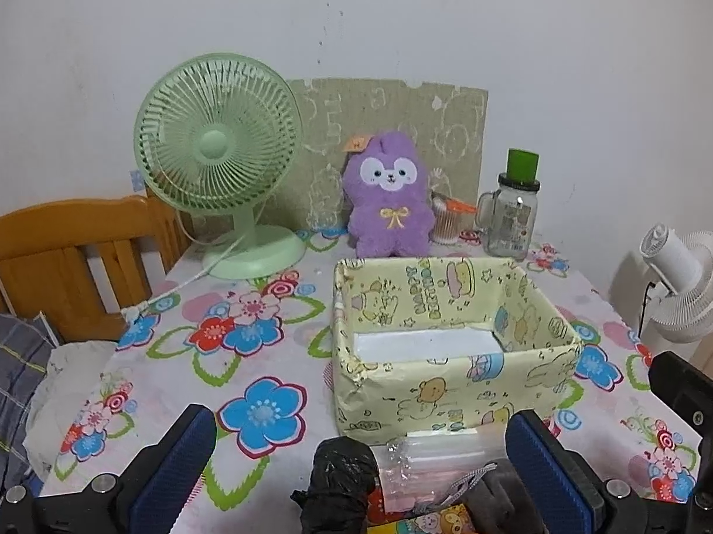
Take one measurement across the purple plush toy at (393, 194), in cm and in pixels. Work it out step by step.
True span ≈ 13.4 cm
Opposite edges: (347, 200), (429, 191)
Apparent span = sqrt((429 - 347)^2 + (200 - 191)^2) = 82 px
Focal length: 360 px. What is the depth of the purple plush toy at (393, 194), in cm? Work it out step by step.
Depth = focal length * true span / apparent span = 360 * 13.4 / 82 = 58.8 cm
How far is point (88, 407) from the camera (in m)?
0.298
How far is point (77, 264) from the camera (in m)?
0.643
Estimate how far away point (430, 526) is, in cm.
20.5
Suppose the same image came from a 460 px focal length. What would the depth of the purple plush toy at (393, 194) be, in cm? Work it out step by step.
Depth = focal length * true span / apparent span = 460 * 13.4 / 82 = 75.2 cm
